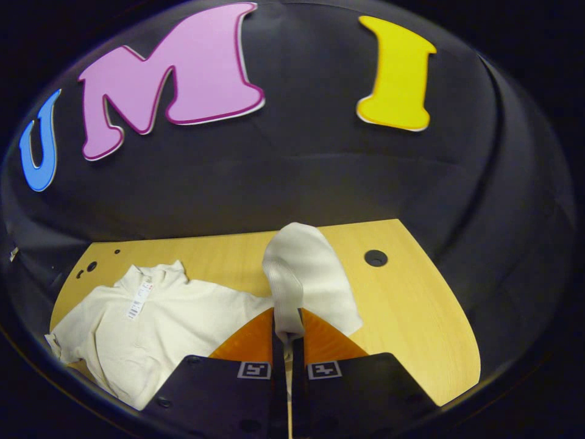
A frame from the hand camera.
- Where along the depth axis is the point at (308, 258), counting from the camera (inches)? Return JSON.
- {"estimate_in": 6.6}
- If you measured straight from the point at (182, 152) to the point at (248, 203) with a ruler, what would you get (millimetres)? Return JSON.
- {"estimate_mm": 188}
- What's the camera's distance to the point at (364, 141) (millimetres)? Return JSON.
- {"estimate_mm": 334}
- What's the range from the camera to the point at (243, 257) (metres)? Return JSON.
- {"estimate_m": 0.429}
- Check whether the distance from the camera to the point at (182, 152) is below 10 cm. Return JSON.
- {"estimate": false}
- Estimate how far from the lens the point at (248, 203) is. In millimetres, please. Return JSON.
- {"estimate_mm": 419}
